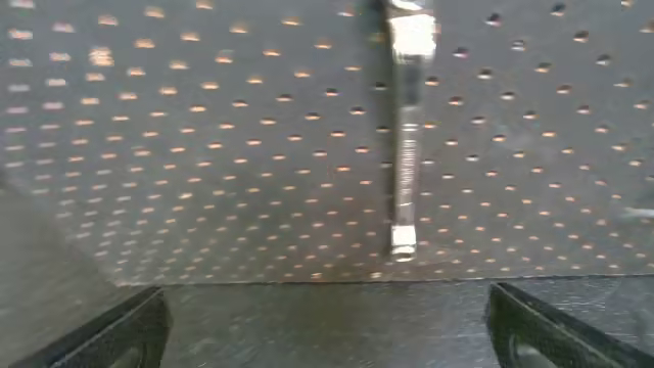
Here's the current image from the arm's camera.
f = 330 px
**From the wrist camera, does the pegboard at (x=198, y=110) show up left or right of the gripper?**
Left

**Determine the axial distance between the fingertips and the pegboard at (x=198, y=110).**
Roughly 11.4cm

**For the gripper to line up with the pegboard at (x=198, y=110), what vertical move in the tool frame is needed?**
Up by 2.8cm

